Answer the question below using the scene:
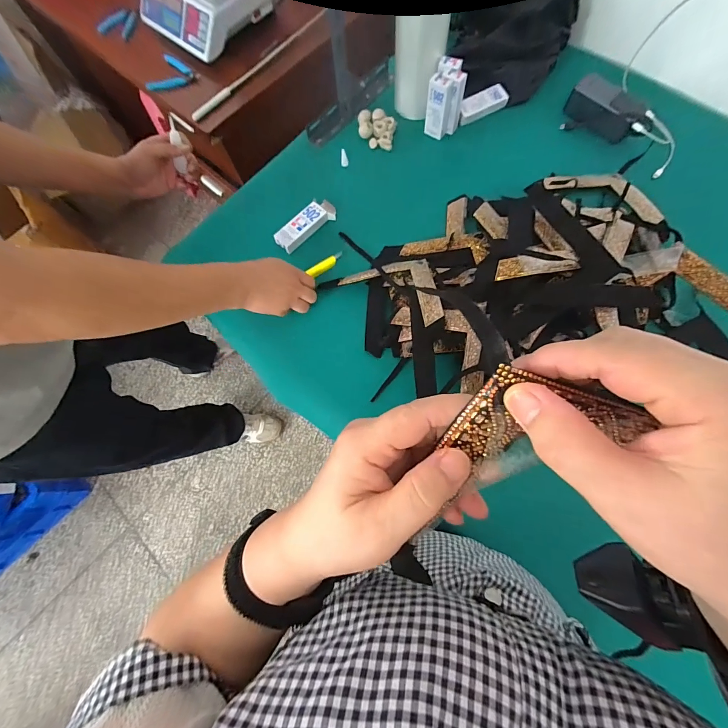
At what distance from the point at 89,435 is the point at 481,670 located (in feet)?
2.690

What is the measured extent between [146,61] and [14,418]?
0.995m

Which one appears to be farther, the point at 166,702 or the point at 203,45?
the point at 203,45

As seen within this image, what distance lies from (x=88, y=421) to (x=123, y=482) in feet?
2.228

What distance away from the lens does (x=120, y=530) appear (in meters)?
1.179

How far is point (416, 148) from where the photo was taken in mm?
675

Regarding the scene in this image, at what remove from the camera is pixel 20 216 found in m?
1.028

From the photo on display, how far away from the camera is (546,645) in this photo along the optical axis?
18.9 cm

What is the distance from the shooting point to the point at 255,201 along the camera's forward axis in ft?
2.316

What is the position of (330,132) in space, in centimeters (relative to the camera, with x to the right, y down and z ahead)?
(-7.0, -48.6, 72.4)

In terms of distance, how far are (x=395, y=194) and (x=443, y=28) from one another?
265mm

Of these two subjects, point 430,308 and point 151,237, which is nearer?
point 430,308

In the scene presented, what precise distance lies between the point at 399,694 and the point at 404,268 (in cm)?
50.9

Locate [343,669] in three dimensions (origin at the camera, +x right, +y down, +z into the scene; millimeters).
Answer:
(-10, 148, 167)

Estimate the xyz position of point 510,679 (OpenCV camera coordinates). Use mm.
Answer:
(70, 151, 166)

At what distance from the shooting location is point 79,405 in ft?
2.125

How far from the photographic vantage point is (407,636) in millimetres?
175

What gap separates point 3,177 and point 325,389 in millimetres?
638

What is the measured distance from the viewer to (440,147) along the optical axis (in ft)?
2.195

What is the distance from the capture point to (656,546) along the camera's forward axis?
119 mm

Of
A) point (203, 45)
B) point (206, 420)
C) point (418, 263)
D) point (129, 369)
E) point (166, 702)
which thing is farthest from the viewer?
point (129, 369)

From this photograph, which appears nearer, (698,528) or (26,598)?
(698,528)

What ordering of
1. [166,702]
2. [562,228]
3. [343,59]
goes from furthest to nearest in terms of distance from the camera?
[343,59]
[562,228]
[166,702]
